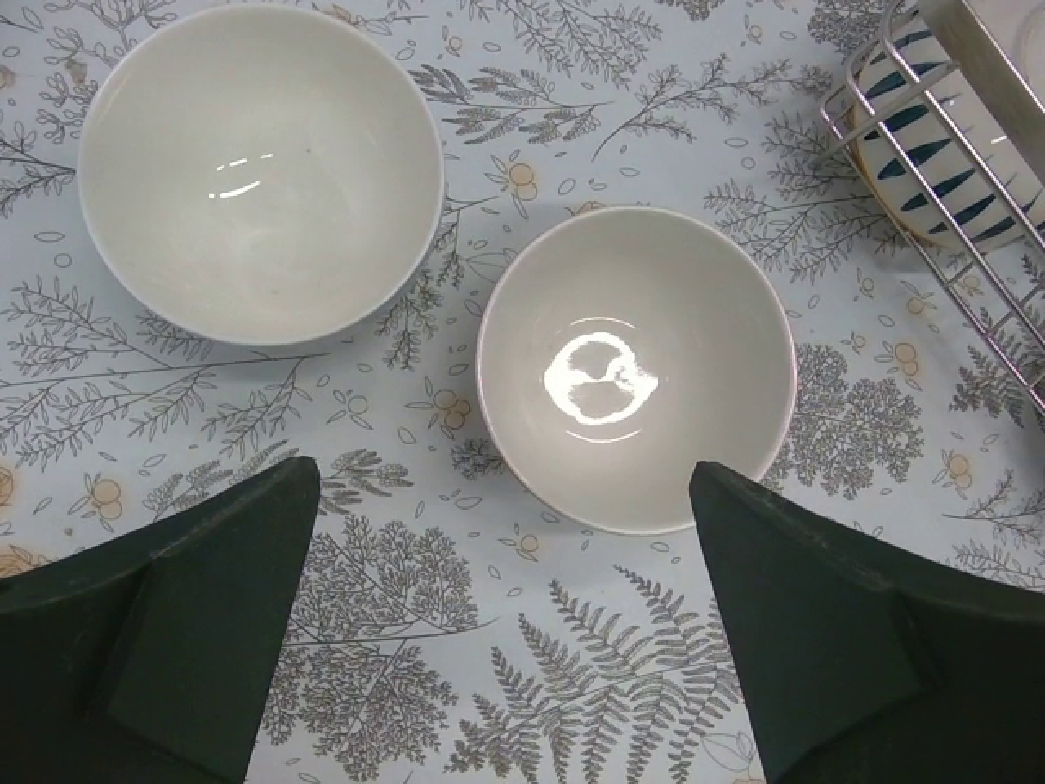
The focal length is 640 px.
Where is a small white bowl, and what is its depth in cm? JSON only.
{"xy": [263, 151], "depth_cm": 25.5}
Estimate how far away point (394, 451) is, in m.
0.27
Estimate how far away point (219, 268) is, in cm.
25.2
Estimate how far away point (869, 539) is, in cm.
9.6
